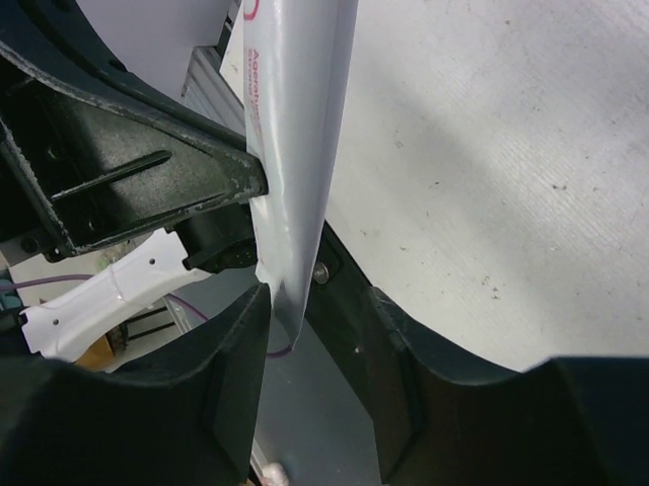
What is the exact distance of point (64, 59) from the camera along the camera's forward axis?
0.140m

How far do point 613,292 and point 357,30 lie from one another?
1.026 ft

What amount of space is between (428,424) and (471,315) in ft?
1.121

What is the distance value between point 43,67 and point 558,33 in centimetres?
30.0

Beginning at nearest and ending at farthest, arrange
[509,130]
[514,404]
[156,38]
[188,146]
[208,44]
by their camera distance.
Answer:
[514,404] → [188,146] → [509,130] → [156,38] → [208,44]

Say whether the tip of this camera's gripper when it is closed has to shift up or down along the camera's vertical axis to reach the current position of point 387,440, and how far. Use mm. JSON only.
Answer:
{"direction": "down", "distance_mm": 26}

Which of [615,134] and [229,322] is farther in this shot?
[615,134]

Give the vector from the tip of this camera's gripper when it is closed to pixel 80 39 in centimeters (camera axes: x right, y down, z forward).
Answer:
(-9.1, -9.7, 0.3)

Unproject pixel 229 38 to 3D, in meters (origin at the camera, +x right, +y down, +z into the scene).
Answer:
(-0.128, -0.279, 0.546)

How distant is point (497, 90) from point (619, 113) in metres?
0.083

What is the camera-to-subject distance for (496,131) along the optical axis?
31.4cm

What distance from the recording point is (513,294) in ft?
1.107

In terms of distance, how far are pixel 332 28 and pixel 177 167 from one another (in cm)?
7.2

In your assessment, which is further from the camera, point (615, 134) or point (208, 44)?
point (208, 44)

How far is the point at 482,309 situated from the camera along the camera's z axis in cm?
36.2

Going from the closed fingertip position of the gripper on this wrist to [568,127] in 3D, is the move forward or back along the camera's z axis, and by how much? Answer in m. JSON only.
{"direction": "forward", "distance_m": 0.129}

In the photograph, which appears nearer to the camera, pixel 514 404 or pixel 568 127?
pixel 514 404

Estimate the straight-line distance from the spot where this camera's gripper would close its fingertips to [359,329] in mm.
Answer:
351

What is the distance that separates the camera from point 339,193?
0.455 m

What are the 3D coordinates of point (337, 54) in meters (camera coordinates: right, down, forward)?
(0.004, -0.050, 0.106)

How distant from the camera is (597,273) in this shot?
288 millimetres

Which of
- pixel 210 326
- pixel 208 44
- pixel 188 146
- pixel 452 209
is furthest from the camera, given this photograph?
pixel 208 44

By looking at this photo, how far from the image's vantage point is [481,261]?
1.153ft

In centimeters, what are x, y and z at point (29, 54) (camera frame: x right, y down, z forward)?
(-9.7, -6.2, 13.0)

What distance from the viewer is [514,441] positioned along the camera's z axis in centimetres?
3.9

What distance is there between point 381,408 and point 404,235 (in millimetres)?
317

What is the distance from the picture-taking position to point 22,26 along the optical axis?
0.136m
